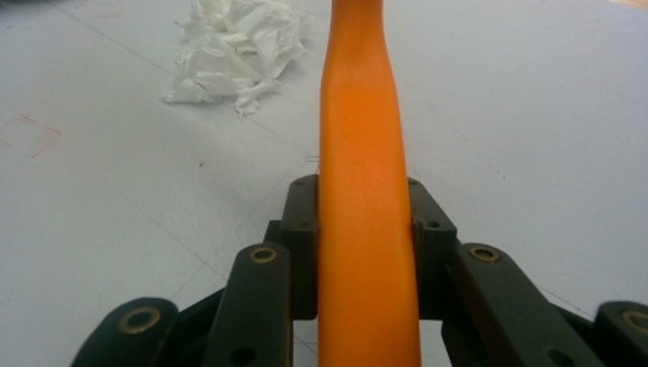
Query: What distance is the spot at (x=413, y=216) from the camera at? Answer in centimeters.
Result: Roughly 8.2 cm from the viewpoint.
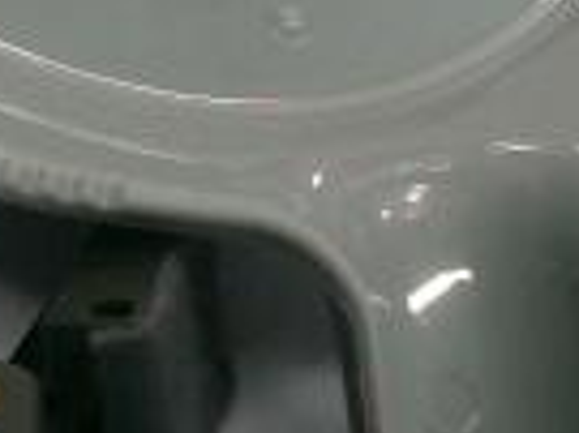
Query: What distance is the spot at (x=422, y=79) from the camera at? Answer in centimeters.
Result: Roughly 11.5 cm from the viewpoint.
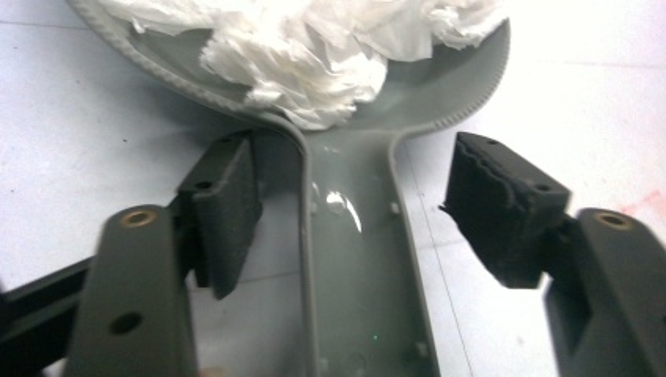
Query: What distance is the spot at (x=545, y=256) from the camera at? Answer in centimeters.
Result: Roughly 6.9 cm from the viewpoint.
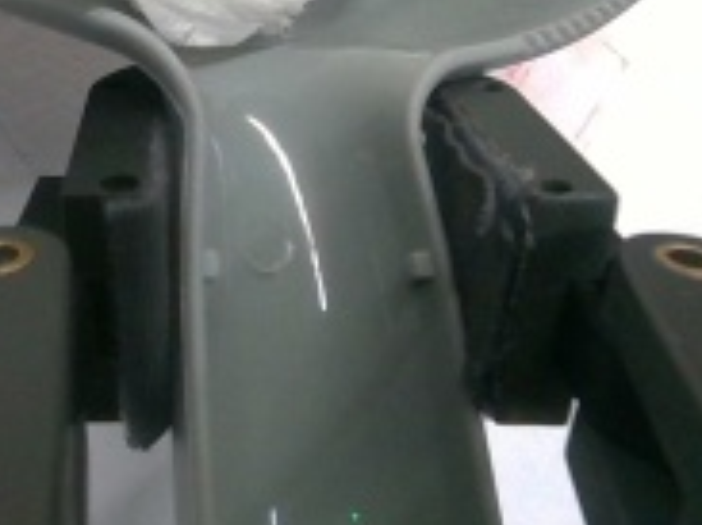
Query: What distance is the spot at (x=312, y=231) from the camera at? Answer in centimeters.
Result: Roughly 8.8 cm from the viewpoint.
